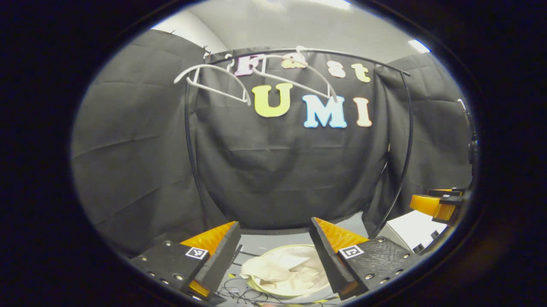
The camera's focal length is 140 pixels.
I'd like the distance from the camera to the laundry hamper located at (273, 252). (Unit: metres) The laundry hamper located at (273, 252) sits about 0.406 m away.
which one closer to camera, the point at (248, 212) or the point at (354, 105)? The point at (354, 105) is closer to the camera.
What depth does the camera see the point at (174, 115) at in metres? Roughly 0.742 m from the viewpoint.
